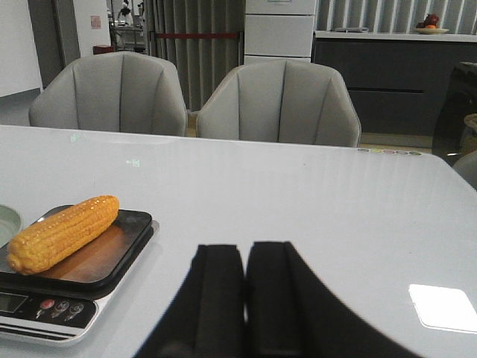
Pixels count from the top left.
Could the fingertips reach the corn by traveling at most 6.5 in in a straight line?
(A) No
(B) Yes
(A)
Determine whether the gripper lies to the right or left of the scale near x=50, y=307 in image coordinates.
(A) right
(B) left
(A)
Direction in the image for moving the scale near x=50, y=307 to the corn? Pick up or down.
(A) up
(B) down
(A)
